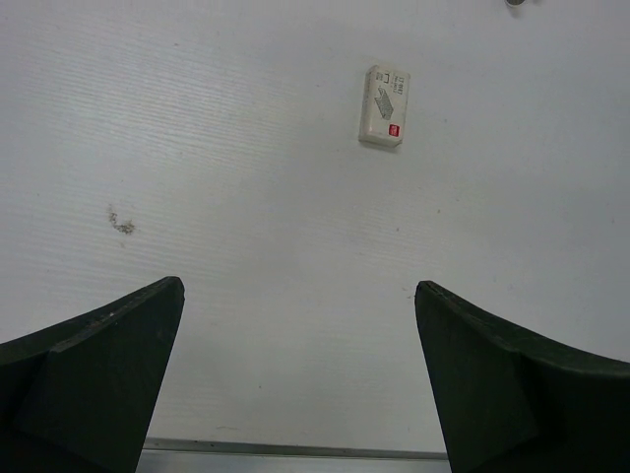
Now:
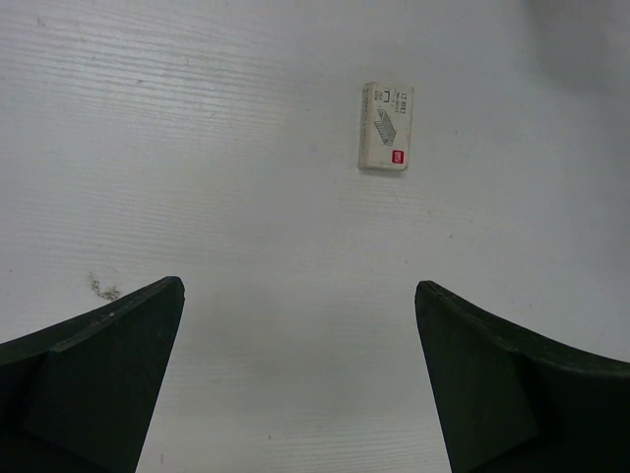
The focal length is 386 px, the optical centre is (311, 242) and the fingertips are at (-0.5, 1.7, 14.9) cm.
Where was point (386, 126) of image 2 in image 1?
[385, 103]
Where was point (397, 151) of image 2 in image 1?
[393, 125]
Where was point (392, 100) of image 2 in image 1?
[391, 81]
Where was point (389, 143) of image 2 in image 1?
[387, 117]
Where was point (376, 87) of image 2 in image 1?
[378, 69]
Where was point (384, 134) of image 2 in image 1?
[383, 109]
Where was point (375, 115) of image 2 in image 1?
[376, 92]
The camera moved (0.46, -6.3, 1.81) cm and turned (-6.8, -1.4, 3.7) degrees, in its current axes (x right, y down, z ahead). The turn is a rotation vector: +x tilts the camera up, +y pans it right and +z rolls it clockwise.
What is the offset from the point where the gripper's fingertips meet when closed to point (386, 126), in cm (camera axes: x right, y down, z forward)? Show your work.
Match in image 1: (385, 103)
Lens distortion: small
Corrected for the turn = (385, 103) rotated by (6.8, 1.4, -3.7) degrees = (388, 43)
Shift in y = 43 − 126 = -83 px
Pixels from centre = 43 − 242 = -199 px
Depth = (focal length × move down − pixels from centre × move ahead) ÷ shift = (386 × (-6.3) − (-199) × 1.81) ÷ (-83) = (-2431.8 − (-360.19)) ÷ (-83) = -2071.61 ÷ (-83) = 25.0 cm
Right of the camera = (x − centre x) × depth ÷ focal length = (386 − 311) × 25.0 ÷ 386 = 4.9 cm
Down from the camera = (y − centre y) × depth ÷ focal length = (126 − 242) × 25.0 ÷ 386 = -7.5 cm
Offset = (right, down, depth) − fingertips = (4.9, -7.5, 25.0) − (-0.5, 1.7, 14.9) = (5.4, -9.2, 10.1) cm
Between the fingers? no
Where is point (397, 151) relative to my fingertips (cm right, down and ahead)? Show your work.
Match in image 1: (393, 125)
Lens distortion: small
Corrected for the turn = (393, 125) rotated by (6.8, 1.4, -3.7) degrees = (397, 66)
Shift in y = 66 − 151 = -85 px
Pixels from centre = 66 − 242 = -176 px
Depth = (focal length × move down − pixels from centre × move ahead) ÷ shift = (386 × (-6.3) − (-176) × 1.81) ÷ (-85) = (-2431.8 − (-318.56)) ÷ (-85) = -2113.24 ÷ (-85) = 24.9 cm
Right of the camera = (x − centre x) × depth ÷ focal length = (397 − 311) × 24.9 ÷ 386 = 5.5 cm
Down from the camera = (y − centre y) × depth ÷ focal length = (151 − 242) × 24.9 ÷ 386 = -5.9 cm
Offset = (right, down, depth) − fingertips = (5.5, -5.9, 24.9) − (-0.5, 1.7, 14.9) = (6.0, -7.6, 10.0) cm
Between the fingers? no
